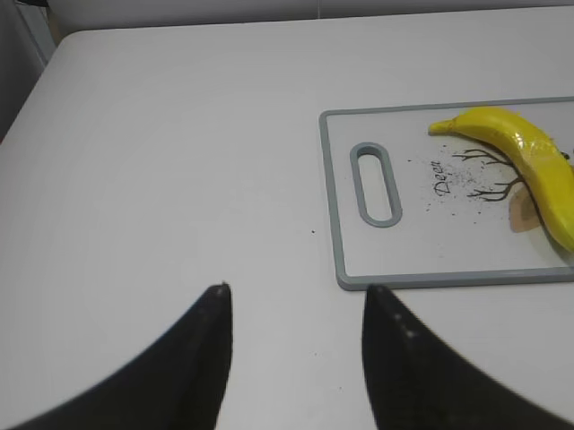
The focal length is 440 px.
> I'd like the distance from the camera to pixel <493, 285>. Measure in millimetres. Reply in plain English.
369 mm or so.
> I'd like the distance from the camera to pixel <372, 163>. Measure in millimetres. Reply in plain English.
460 mm or so.
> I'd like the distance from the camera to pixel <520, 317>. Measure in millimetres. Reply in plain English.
350 mm or so.
